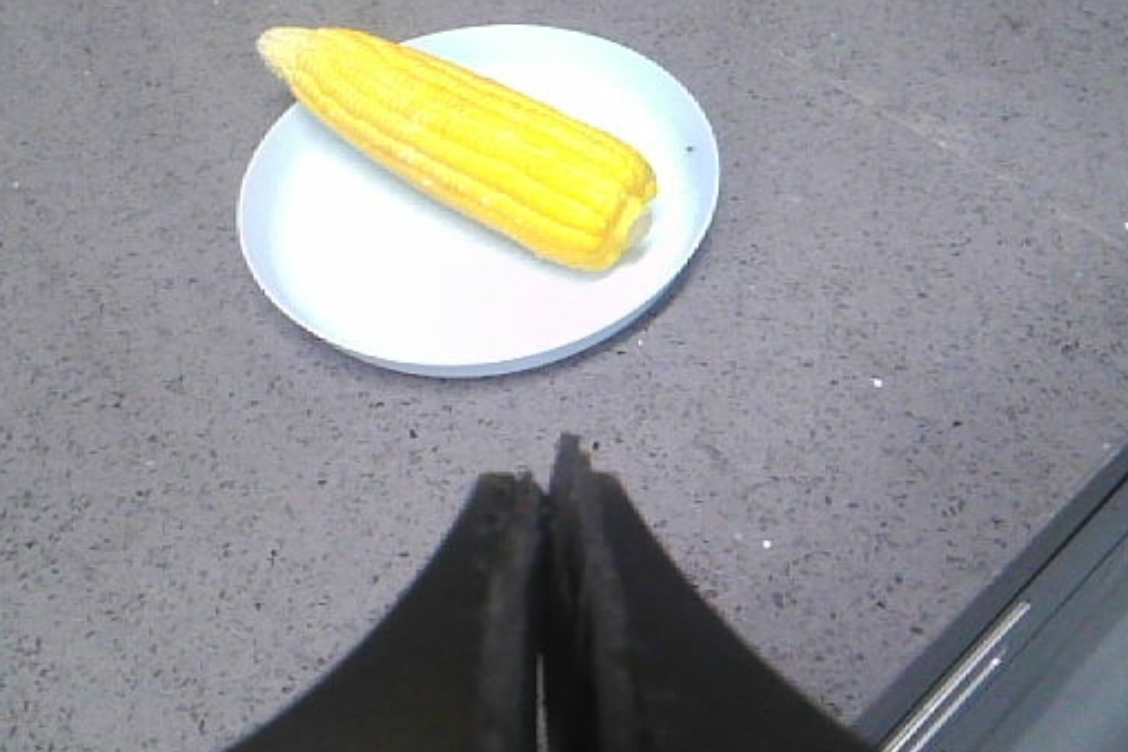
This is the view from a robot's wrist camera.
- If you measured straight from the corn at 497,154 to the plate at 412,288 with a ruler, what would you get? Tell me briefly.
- Looks like 5.9 centimeters.
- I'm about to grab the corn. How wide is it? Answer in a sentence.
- I'd put it at 4.7 centimeters.
